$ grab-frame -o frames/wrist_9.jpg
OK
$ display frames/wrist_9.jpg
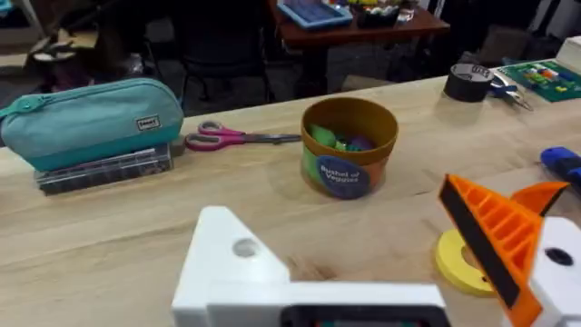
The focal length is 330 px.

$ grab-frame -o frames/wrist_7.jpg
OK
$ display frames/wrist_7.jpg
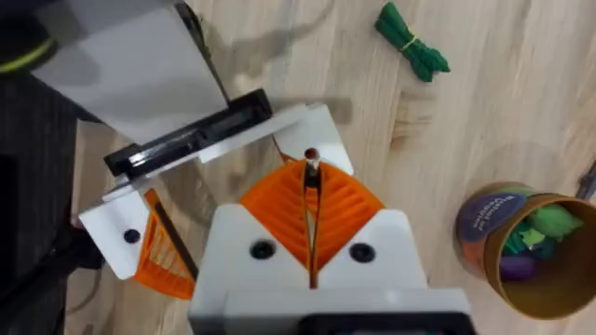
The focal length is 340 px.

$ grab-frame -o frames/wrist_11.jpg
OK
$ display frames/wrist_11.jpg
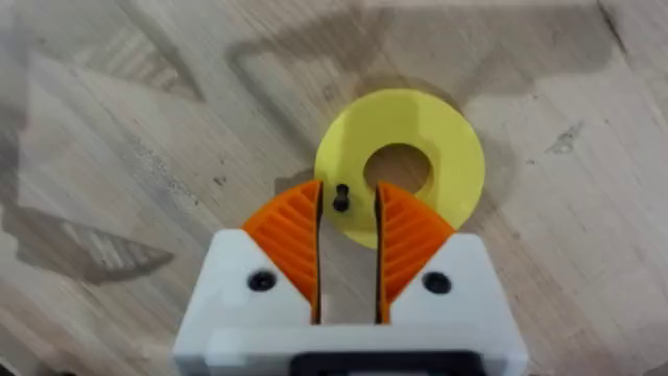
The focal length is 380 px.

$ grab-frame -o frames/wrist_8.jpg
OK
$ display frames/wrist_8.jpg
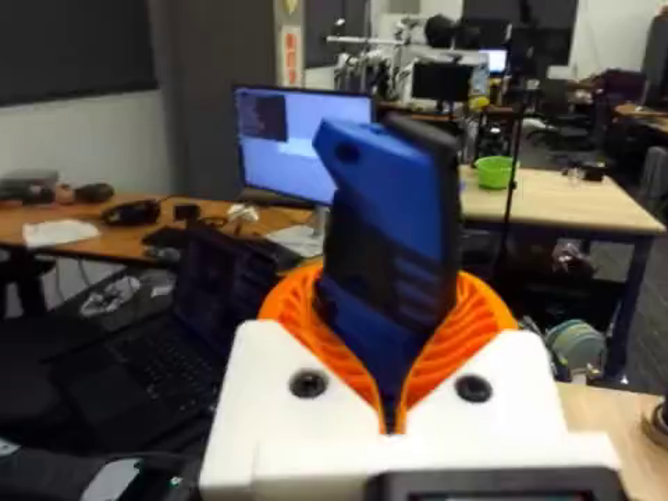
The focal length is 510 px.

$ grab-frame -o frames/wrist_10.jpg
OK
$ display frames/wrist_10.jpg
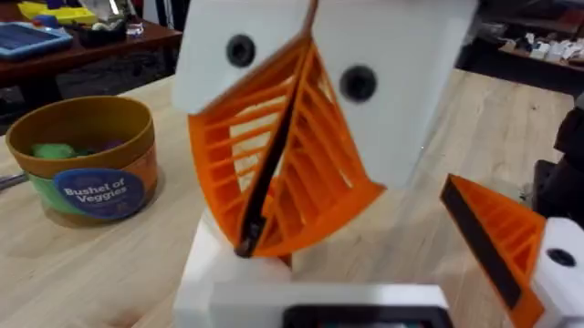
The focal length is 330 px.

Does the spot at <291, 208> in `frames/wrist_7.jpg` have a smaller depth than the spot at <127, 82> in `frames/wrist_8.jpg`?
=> yes
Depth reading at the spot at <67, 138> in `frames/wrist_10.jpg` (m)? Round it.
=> 0.42 m
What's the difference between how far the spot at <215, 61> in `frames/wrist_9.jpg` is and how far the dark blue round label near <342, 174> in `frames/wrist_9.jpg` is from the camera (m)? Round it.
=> 1.55 m
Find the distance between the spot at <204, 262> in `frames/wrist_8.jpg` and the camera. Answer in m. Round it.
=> 0.99 m
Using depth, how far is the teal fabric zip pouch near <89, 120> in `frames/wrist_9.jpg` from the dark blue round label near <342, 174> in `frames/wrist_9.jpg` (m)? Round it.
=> 0.40 m
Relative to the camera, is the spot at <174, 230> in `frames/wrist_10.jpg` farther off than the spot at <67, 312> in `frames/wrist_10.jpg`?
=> yes
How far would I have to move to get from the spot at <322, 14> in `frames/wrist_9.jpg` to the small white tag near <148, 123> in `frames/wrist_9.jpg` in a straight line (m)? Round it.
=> 1.13 m
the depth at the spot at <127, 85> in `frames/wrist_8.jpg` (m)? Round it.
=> 2.73 m
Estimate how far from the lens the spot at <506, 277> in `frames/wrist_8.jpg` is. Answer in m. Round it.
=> 2.37 m
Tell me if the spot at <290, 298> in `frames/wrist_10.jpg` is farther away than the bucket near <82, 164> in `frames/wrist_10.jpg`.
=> no
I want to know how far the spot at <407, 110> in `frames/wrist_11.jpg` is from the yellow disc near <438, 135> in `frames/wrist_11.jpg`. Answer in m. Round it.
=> 0.03 m
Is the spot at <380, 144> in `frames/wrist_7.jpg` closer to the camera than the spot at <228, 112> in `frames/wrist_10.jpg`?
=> no
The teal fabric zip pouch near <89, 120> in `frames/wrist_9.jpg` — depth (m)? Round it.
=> 0.52 m
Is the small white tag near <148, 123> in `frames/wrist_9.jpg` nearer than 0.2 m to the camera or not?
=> no
